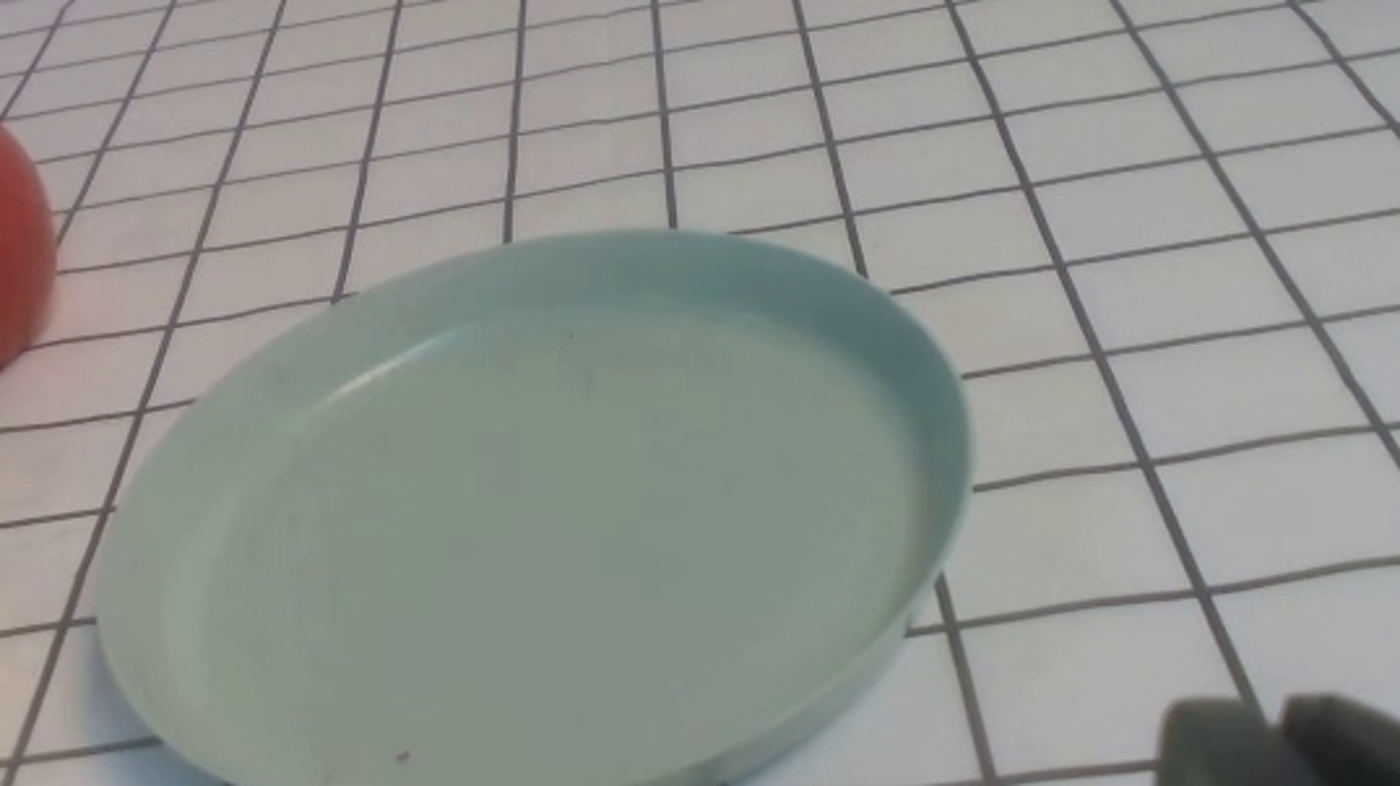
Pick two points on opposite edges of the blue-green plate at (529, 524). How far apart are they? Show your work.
Physical size ≈ 19.6 cm
Opposite edges: (106, 648), (969, 433)
Apparent size = √((969 - 106)² + (648 - 433)²) = 889 px
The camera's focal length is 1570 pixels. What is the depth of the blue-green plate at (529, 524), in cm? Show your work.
Depth = focal length × physical size / apparent size = 1570 × 19.6 / 889 = 34.6 cm
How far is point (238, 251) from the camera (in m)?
0.50
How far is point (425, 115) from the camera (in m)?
0.55
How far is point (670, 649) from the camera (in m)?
0.34
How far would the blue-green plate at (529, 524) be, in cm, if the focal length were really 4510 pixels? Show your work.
Depth = focal length × physical size / apparent size = 4510 × 19.6 / 889 = 99.4 cm
